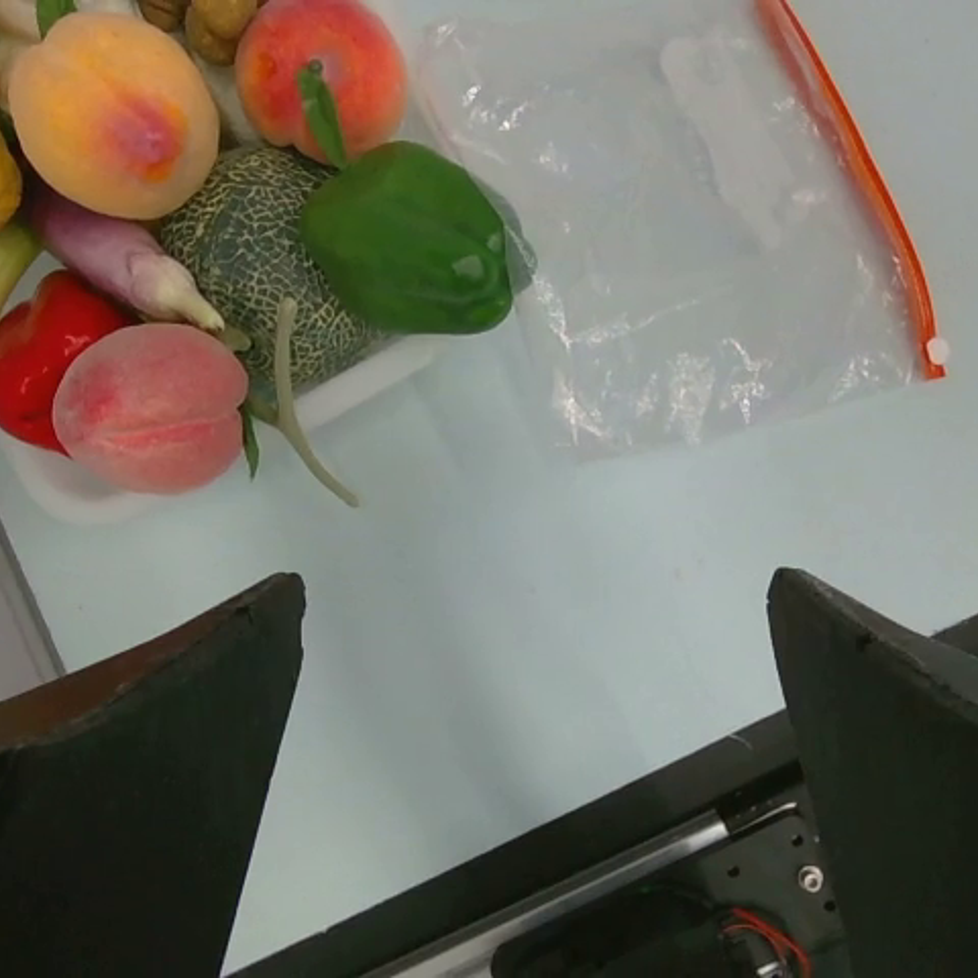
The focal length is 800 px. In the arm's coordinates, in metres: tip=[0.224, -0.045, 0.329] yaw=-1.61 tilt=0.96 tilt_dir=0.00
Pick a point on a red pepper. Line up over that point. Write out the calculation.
Red pepper: pixel (41, 335)
Going straight down, the gripper lands at: (574, 569)
Error right in the image: about -0.230 m
Error up in the image: about 0.105 m
Image right, in the arm's axes = (cos(yaw), sin(yaw)) = (cos(-1.61), sin(-1.61)) = (-0.039, -0.999)
Image up, in the arm's axes = (-sin(yaw), cos(yaw)) = (0.999, -0.039)
Move = error right * image right + error up * image up = -0.230 * (-0.039, -0.999) + 0.105 * (0.999, -0.039) = (0.114, 0.226) m
New position = tip + move = (0.224, -0.045) + (0.114, 0.226) = (0.338, 0.181) m
Distance to move = sqrt(0.114^2 + 0.226^2) = 0.253 m
Lined up already (within 0.02 m)? 0.253 >= 0.02, so no
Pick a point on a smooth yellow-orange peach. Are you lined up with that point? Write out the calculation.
Smooth yellow-orange peach: pixel (111, 102)
Going straight down, the gripper lands at: (574, 569)
Error right in the image: about -0.172 m
Error up in the image: about 0.181 m
Image right, in the arm's axes = (cos(yaw), sin(yaw)) = (cos(-1.61), sin(-1.61)) = (-0.039, -0.999)
Image up, in the arm's axes = (-sin(yaw), cos(yaw)) = (0.999, -0.039)
Move = error right * image right + error up * image up = -0.172 * (-0.039, -0.999) + 0.181 * (0.999, -0.039) = (0.188, 0.165) m
New position = tip + move = (0.224, -0.045) + (0.188, 0.165) = (0.412, 0.120) m
Distance to move = sqrt(0.188^2 + 0.165^2) = 0.250 m
Lined up (within 0.02 m)? 0.250 >= 0.02, so no
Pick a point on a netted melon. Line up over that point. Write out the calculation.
Netted melon: pixel (233, 235)
Going straight down, the gripper lands at: (574, 569)
Error right in the image: about -0.148 m
Error up in the image: about 0.150 m
Image right, in the arm's axes = (cos(yaw), sin(yaw)) = (cos(-1.61), sin(-1.61)) = (-0.039, -0.999)
Image up, in the arm's axes = (-sin(yaw), cos(yaw)) = (0.999, -0.039)
Move = error right * image right + error up * image up = -0.148 * (-0.039, -0.999) + 0.150 * (0.999, -0.039) = (0.156, 0.142) m
New position = tip + move = (0.224, -0.045) + (0.156, 0.142) = (0.380, 0.097) m
Distance to move = sqrt(0.156^2 + 0.142^2) = 0.211 m
Lined up already (within 0.02 m)? 0.211 >= 0.02, so no
